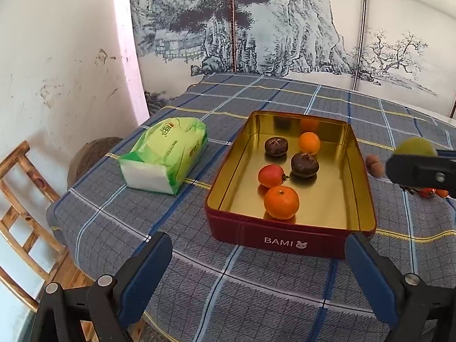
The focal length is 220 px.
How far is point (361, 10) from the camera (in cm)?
57.6
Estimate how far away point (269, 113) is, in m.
0.378
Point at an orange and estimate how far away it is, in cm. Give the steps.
Position in the image: (281, 200)
Endpoints: (264, 202), (299, 202)
Apparent size = 299 - 264 = 35 px
True size ≈ 4.0 cm
Distance from the camera = focal length · true size / apparent size = 220 · 4.0 / 35 = 25.1 cm
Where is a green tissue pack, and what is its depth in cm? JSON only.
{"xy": [158, 163], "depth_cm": 25.7}
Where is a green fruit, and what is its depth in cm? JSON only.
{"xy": [415, 146], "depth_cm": 11.3}
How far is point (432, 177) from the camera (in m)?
0.089
